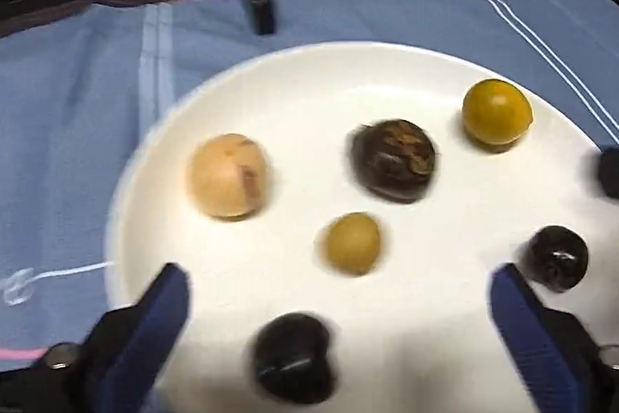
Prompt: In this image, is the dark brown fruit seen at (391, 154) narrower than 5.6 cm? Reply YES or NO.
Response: YES

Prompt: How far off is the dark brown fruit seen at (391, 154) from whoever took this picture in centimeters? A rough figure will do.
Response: 21 cm

